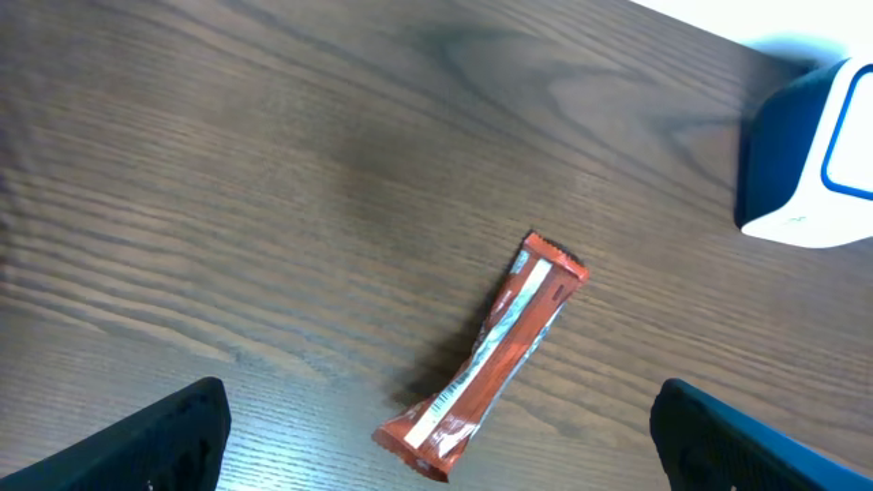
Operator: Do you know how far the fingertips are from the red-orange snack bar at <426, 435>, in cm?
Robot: Roughly 17.8 cm.
